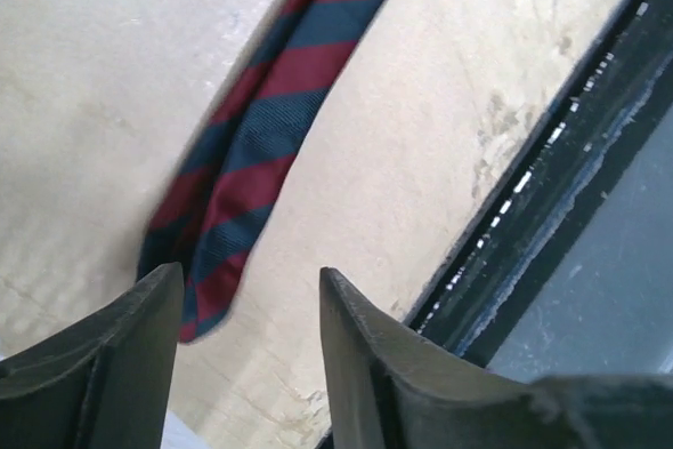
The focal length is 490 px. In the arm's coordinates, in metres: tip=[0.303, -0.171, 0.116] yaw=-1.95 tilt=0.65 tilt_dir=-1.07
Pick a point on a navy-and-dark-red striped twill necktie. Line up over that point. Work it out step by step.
Navy-and-dark-red striped twill necktie: pixel (209, 219)
Spot straight below the gripper: (162, 174)
Offset right in the picture ≈ 0.015 m
Offset up in the picture ≈ -0.017 m
Picture right, in the arm's axes = (cos(yaw), sin(yaw)) = (cos(-1.95), sin(-1.95)) = (-0.370, -0.929)
Picture up, in the arm's axes = (-sin(yaw), cos(yaw)) = (0.929, -0.370)
Move = offset right × picture right + offset up × picture up = 0.015 × (-0.370, -0.929) + (-0.017) × (0.929, -0.370) = (-0.021, -0.008) m
New position = tip + move = (0.303, -0.171) + (-0.021, -0.008) = (0.282, -0.179) m
Distance to move = √((-0.021)² + (-0.008)²) = 0.022 m
Lined up before the move (within 0.02 m)? 0.022 ≥ 0.02, so no
